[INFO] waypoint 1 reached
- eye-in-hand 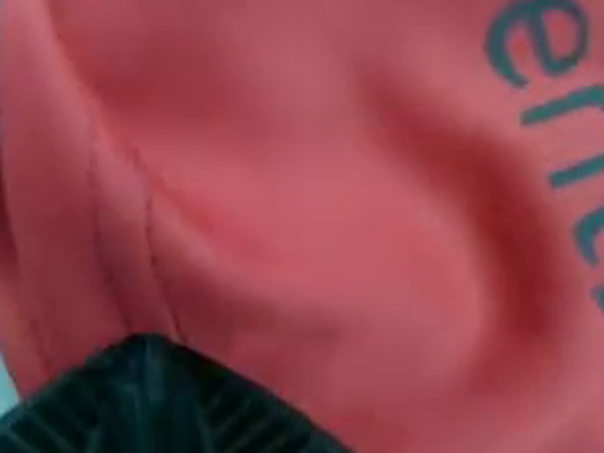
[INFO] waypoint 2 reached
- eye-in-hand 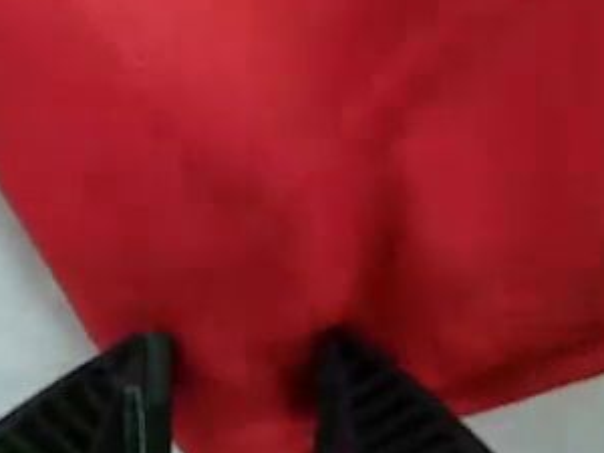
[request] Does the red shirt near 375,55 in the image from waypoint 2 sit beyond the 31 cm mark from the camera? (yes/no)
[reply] No.
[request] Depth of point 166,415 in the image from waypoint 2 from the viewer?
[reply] Around 11.8 cm.
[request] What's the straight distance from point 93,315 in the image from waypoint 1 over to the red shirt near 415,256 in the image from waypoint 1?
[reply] Around 4.9 cm.
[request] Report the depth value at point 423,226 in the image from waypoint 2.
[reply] Around 12.7 cm.
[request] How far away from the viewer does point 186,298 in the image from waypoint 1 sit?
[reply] Around 12.9 cm.
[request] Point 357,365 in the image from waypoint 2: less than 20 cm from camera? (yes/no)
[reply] Yes.
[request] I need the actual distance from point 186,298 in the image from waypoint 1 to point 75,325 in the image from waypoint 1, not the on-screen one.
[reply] Around 1.7 cm.
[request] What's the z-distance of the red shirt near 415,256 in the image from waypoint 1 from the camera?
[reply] Around 13.8 cm.
